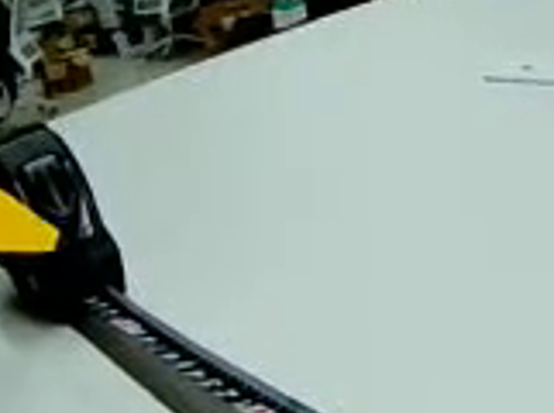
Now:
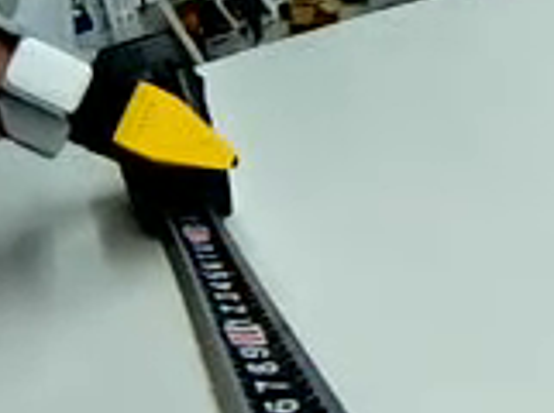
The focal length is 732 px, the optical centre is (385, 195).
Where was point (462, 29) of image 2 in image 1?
[262, 89]
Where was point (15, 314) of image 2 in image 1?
out of view
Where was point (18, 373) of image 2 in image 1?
out of view
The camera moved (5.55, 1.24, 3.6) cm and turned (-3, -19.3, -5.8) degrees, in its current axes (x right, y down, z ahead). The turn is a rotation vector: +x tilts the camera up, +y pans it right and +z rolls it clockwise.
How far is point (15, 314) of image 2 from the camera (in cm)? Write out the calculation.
Match in image 1: out of view, so can't triangulate
Estimated depth ≈ 27.2 cm
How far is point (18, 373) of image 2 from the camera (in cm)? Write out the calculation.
Match in image 1: out of view, so can't triangulate
Estimated depth ≈ 22.5 cm
